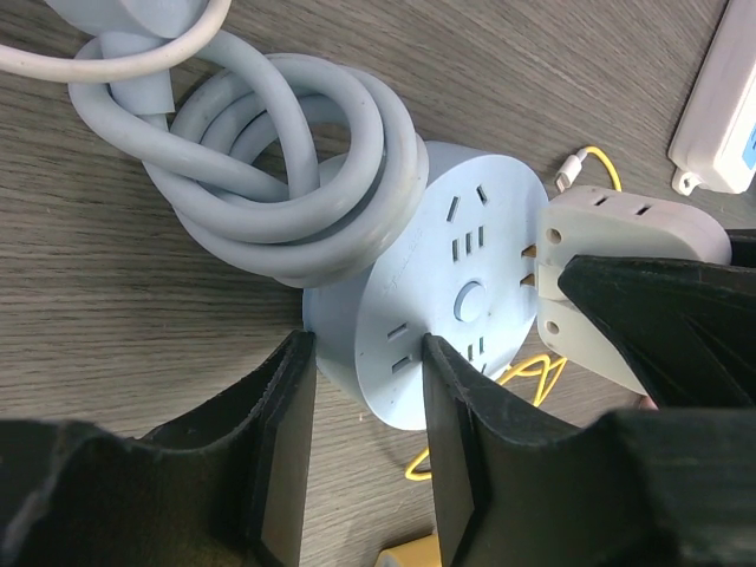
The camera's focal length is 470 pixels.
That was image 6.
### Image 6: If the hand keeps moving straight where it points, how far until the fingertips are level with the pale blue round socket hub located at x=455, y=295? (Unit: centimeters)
1.2 cm

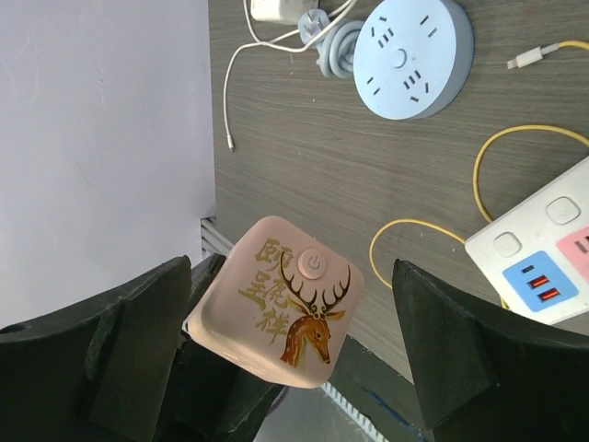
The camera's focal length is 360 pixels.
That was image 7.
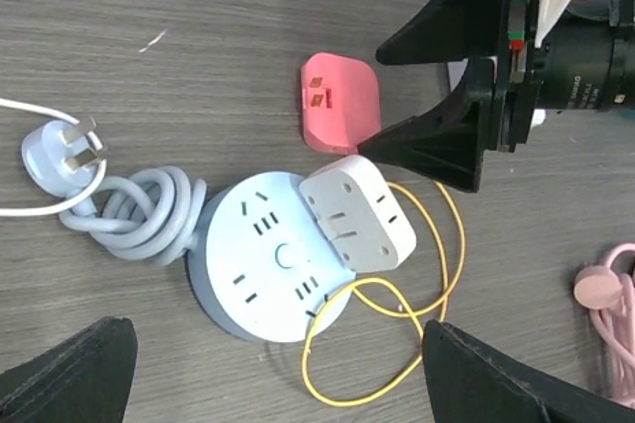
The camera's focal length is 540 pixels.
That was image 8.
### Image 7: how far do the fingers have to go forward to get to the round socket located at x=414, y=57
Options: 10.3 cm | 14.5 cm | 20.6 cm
20.6 cm

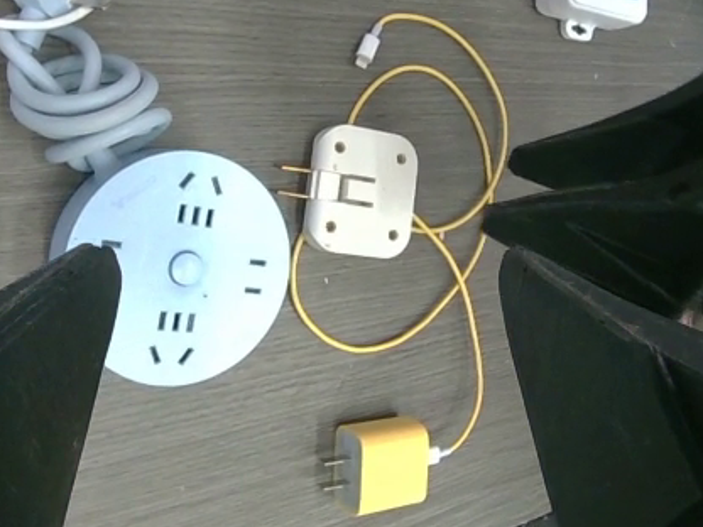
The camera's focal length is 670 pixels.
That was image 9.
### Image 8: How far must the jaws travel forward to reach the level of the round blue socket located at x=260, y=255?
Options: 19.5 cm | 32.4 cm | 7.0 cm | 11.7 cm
11.7 cm

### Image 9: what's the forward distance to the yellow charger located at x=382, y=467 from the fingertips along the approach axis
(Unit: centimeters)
2.0 cm

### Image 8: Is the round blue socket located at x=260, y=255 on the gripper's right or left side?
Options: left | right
left

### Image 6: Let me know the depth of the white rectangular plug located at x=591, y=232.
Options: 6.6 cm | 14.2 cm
14.2 cm

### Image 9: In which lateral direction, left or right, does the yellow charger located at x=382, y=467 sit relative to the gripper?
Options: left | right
right

